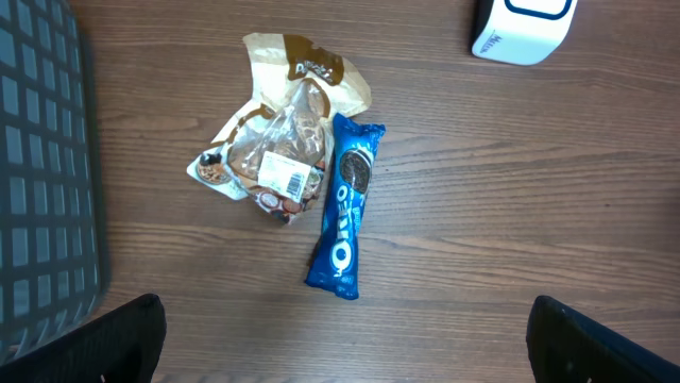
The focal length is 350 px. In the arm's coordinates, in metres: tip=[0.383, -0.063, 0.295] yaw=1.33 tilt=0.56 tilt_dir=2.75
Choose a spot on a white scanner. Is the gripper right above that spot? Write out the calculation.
White scanner: at (523, 26)
Spot straight below the gripper: (316, 246)
Offset right in the picture: about 0.217 m
Offset up in the picture: about 0.240 m
Picture right, in the arm's axes = (cos(yaw), sin(yaw)) = (cos(1.33), sin(1.33)) = (0.238, 0.971)
Picture up, in the arm's axes = (-sin(yaw), cos(yaw)) = (-0.971, 0.238)
Move = offset right * picture right + offset up * picture up = 0.217 * (0.238, 0.971) + 0.240 * (-0.971, 0.238) = (-0.181, 0.268) m
Goal = tip + move = (0.383, -0.063) + (-0.181, 0.268) = (0.202, 0.205) m
Distance to move = sqrt((-0.181)^2 + 0.268^2) = 0.323 m
Lined up (within 0.02 m)? 0.323 >= 0.02, so no
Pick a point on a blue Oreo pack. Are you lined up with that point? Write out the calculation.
Blue Oreo pack: at (334, 270)
Spot straight below the gripper: (316, 246)
Offset right in the picture: about 0.018 m
Offset up in the picture: about -0.022 m
Picture right, in the arm's axes = (cos(yaw), sin(yaw)) = (cos(1.33), sin(1.33)) = (0.238, 0.971)
Picture up, in the arm's axes = (-sin(yaw), cos(yaw)) = (-0.971, 0.238)
Move = offset right * picture right + offset up * picture up = 0.018 * (0.238, 0.971) + (-0.022) * (-0.971, 0.238) = (0.026, 0.012) m
Goal = tip + move = (0.383, -0.063) + (0.026, 0.012) = (0.409, -0.051) m
Distance to move = sqrt(0.026^2 + 0.012^2) = 0.029 m
Lined up (within 0.02 m)? 0.029 >= 0.02, so no
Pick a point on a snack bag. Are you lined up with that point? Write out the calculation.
Snack bag: at (266, 159)
Spot straight below the gripper: (316, 246)
Offset right in the picture: about -0.053 m
Offset up in the picture: about 0.090 m
Picture right, in the arm's axes = (cos(yaw), sin(yaw)) = (cos(1.33), sin(1.33)) = (0.238, 0.971)
Picture up, in the arm's axes = (-sin(yaw), cos(yaw)) = (-0.971, 0.238)
Move = offset right * picture right + offset up * picture up = -0.053 * (0.238, 0.971) + 0.090 * (-0.971, 0.238) = (-0.100, -0.030) m
Goal = tip + move = (0.383, -0.063) + (-0.100, -0.030) = (0.283, -0.093) m
Distance to move = sqrt((-0.100)^2 + (-0.030)^2) = 0.104 m
Lined up (within 0.02 m)? 0.104 >= 0.02, so no
